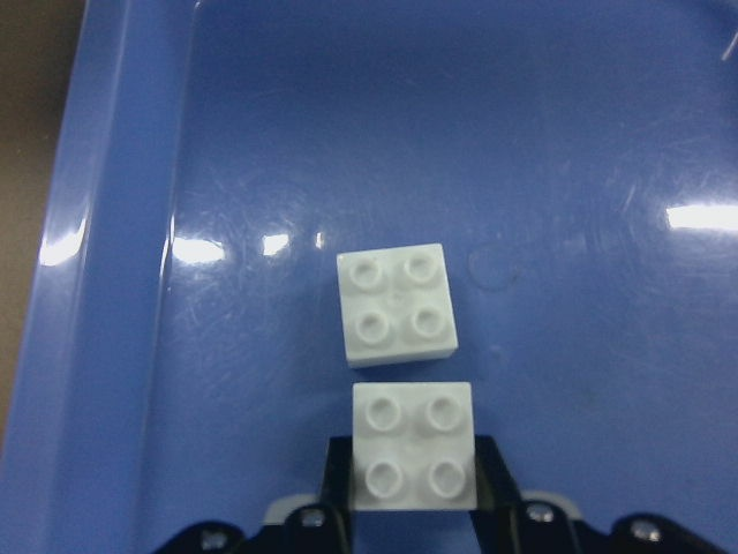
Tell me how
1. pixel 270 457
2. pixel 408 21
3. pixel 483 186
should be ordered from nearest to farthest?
pixel 270 457
pixel 483 186
pixel 408 21

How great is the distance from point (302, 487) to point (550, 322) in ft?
0.302

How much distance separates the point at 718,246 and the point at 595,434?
0.078 metres

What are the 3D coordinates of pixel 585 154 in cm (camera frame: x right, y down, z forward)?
(7.4, -4.2, 18.9)

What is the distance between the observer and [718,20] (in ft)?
0.679

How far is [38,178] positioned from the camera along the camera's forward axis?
0.612 ft

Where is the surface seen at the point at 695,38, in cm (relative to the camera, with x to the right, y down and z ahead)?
(12.4, -9.1, 20.5)

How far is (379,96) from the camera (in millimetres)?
196

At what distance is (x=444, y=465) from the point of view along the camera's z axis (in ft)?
0.442

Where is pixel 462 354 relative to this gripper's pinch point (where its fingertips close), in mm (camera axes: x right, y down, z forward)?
(17, -34, 9)

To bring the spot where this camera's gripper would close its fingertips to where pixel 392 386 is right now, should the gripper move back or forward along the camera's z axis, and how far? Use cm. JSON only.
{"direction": "back", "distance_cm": 1.9}

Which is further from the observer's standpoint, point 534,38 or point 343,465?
point 534,38

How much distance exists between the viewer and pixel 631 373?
16.7 centimetres

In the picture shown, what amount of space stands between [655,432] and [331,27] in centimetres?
18.1

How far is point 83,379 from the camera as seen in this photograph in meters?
0.144

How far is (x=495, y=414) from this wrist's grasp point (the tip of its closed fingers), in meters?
0.031

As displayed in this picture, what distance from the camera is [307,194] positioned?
0.184 metres

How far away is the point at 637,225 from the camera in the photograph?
181mm

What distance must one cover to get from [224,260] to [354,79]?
83mm

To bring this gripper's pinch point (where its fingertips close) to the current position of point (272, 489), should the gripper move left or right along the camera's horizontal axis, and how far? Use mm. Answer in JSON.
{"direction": "left", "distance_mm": 41}

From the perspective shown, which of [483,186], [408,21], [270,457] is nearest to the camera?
[270,457]

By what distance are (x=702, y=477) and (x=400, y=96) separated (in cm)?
15.8

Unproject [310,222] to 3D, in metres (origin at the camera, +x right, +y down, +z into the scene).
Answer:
(-0.022, -0.017, 0.181)

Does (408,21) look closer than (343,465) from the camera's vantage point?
No

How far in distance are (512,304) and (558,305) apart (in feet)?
0.049

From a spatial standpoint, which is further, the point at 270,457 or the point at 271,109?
the point at 271,109

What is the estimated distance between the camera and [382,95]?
19.6 cm
